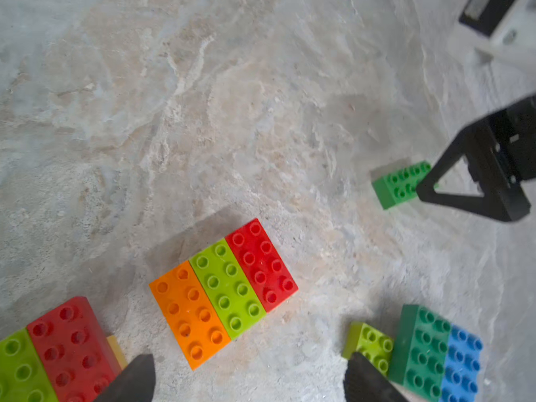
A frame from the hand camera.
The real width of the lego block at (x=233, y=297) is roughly 3.0 cm.
